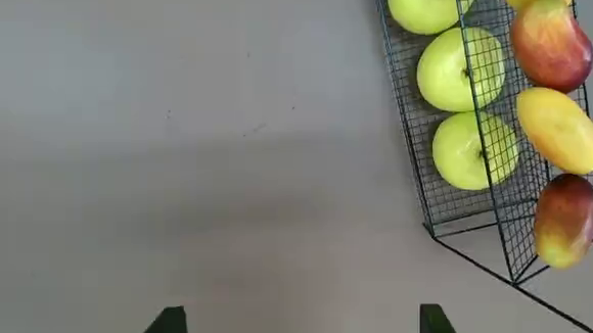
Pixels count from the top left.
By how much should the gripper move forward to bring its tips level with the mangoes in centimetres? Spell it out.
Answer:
Twenty-four centimetres
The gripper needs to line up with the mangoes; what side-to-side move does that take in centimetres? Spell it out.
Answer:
Twenty-three centimetres right
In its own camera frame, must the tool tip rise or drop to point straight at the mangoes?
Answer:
Up
